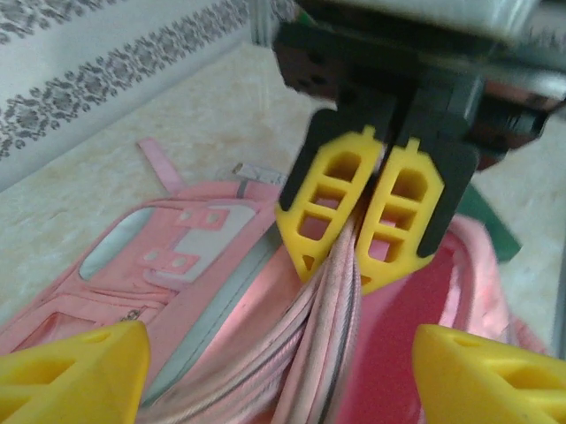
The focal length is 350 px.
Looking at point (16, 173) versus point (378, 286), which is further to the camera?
point (16, 173)

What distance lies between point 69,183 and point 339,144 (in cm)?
52.4

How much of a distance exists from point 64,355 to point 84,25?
0.623 meters

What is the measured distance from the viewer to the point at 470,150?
0.357 feet

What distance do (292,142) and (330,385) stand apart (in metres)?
0.503

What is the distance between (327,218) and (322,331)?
4.0 cm

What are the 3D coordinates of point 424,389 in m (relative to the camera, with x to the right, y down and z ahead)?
(0.038, 0.045, 0.088)

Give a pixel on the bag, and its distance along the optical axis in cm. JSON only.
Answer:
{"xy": [204, 256], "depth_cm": 28.9}

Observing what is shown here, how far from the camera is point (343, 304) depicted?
10.9 centimetres

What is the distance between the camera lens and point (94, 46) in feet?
1.845

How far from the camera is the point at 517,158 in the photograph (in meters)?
0.526

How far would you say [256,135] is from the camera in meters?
0.589

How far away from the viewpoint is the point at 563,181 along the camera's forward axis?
48.9 centimetres

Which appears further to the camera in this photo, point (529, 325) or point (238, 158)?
point (238, 158)

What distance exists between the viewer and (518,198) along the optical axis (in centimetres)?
47.1

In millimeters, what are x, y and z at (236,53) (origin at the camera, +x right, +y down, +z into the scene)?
(-95, -377, 809)

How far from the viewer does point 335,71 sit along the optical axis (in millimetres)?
120

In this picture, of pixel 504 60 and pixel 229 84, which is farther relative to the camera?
pixel 229 84
